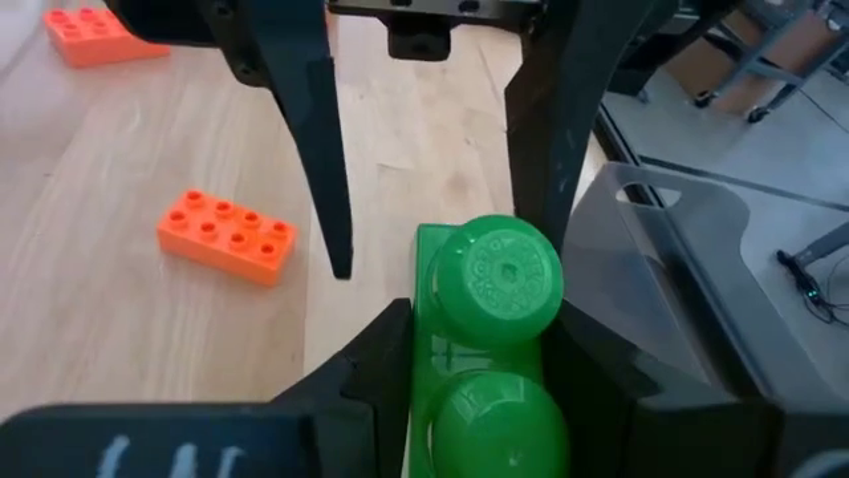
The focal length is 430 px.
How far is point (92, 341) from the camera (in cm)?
19.2
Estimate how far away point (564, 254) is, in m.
0.30
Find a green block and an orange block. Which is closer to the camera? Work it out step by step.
Green block: at (487, 429), depth ≈ 7.5 cm
Orange block: at (210, 231), depth ≈ 22.1 cm
Comparison: 7.5 < 22.1
Closer to the camera: green block
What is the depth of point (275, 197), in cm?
27.6
